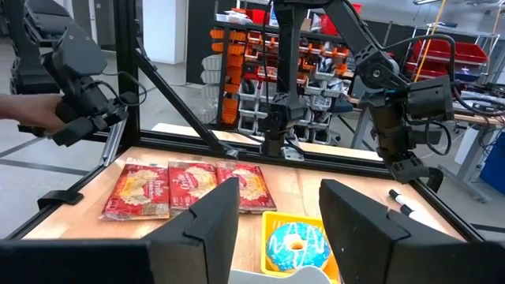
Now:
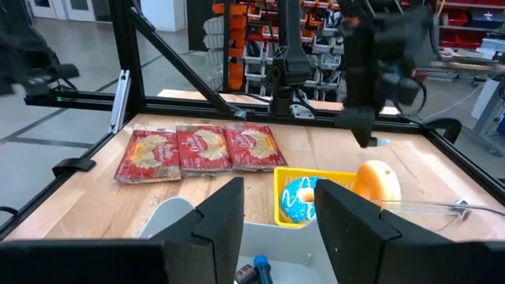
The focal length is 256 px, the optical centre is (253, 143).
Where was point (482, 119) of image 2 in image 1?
[465, 165]
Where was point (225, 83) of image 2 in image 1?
[219, 116]
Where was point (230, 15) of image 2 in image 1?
[227, 54]
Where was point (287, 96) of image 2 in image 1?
[279, 138]
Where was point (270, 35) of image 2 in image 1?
[264, 75]
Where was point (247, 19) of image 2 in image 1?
[244, 58]
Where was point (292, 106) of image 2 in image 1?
[283, 148]
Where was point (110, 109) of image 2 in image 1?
[104, 140]
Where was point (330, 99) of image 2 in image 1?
[320, 138]
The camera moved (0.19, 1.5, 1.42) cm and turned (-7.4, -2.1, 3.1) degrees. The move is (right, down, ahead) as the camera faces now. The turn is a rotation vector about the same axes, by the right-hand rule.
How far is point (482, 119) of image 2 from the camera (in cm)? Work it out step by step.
In image 1: (465, 165)
Lens distortion: small
Without the rotation = (465, 165) rotated by (7.4, 2.1, -3.1) degrees = (481, 120)
Disparity in x = 481 - 482 = -1 px, too small to triangulate
Depth ≈ 251.2 cm
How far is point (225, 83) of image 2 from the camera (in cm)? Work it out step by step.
In image 1: (219, 116)
Lens distortion: small
Without the rotation = (219, 116) rotated by (7.4, 2.1, -3.1) degrees = (226, 84)
Disparity in x = 226 - 225 = 1 px, too small to triangulate
Depth ≈ 257.6 cm
